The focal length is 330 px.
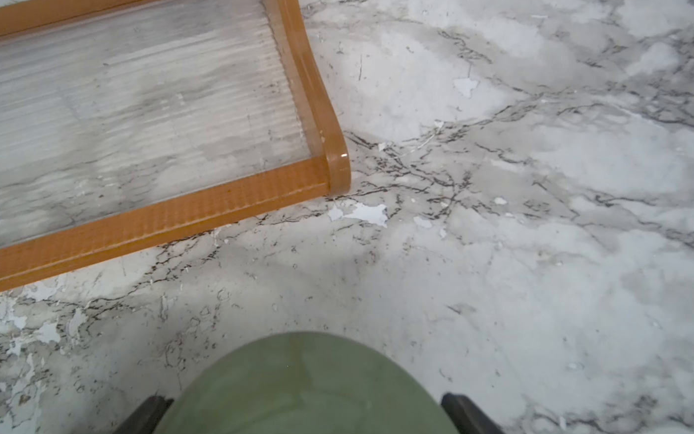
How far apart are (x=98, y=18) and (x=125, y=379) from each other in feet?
0.745

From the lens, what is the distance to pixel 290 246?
0.586 ft

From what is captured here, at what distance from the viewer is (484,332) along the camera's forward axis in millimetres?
174

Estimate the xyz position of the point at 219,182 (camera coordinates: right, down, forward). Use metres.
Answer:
(-0.075, -0.019, 0.186)

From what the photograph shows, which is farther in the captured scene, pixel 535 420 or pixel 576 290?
pixel 576 290

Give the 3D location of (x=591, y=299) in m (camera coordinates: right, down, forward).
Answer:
(0.120, 0.039, 0.186)

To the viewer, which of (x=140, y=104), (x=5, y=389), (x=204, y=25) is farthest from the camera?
(x=204, y=25)

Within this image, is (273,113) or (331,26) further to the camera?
(331,26)

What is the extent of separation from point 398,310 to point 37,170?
22.4cm

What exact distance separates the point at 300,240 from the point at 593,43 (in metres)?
0.233

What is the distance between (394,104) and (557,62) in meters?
0.113

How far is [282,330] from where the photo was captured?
162mm

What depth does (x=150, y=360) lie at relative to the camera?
149 mm

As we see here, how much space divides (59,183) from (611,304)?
30.6 cm

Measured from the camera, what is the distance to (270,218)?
183 millimetres

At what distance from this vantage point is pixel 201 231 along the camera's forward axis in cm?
15.6

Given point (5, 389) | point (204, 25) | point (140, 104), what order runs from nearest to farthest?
point (5, 389) < point (140, 104) < point (204, 25)

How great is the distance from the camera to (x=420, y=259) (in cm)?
18.4

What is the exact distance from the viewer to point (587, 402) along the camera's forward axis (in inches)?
6.60

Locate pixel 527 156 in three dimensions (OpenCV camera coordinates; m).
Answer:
(0.103, -0.032, 0.215)

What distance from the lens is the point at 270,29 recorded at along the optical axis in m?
0.231

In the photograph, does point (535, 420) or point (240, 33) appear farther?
point (240, 33)

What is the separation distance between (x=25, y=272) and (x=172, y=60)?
0.151 meters
